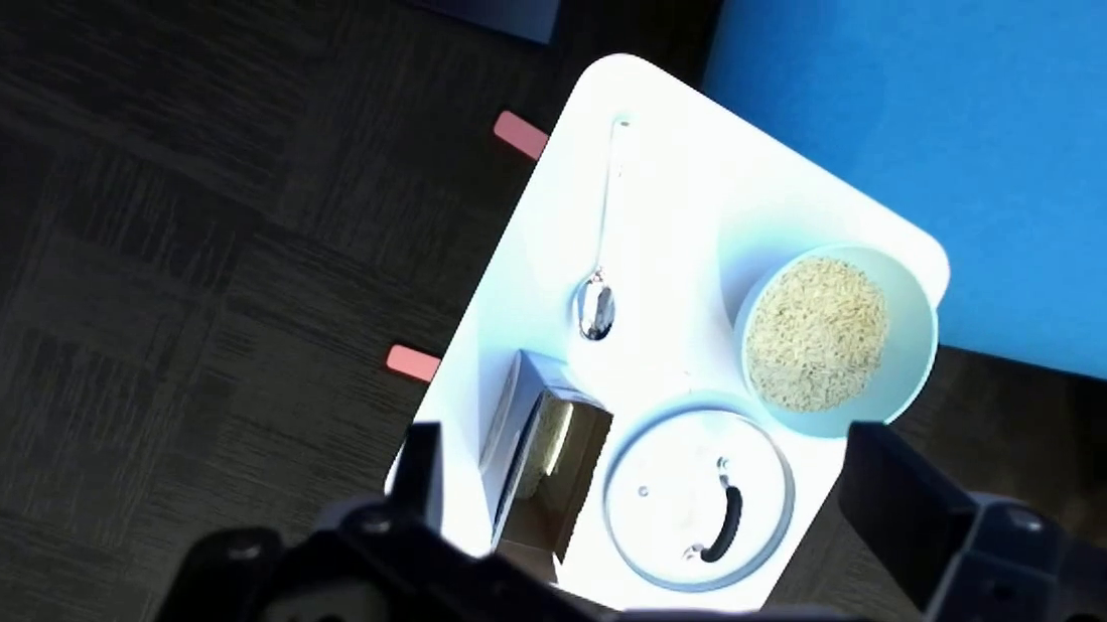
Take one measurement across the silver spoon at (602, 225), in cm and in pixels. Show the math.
Real size ≈ 16.6 cm
Opposite edges: (592, 340), (611, 128)
Size in pixels = √((611 - 592)² + (340 - 128)²) = 213 px
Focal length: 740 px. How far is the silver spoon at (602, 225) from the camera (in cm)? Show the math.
Depth = focal length · real size / size in pixels = 740 · 16.6 / 213 = 57.7 cm
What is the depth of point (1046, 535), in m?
0.111
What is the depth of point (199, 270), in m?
1.146
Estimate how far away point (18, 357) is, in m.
1.149
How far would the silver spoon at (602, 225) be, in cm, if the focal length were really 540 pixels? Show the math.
Depth = focal length · real size / size in pixels = 540 · 16.6 / 213 = 42.1 cm
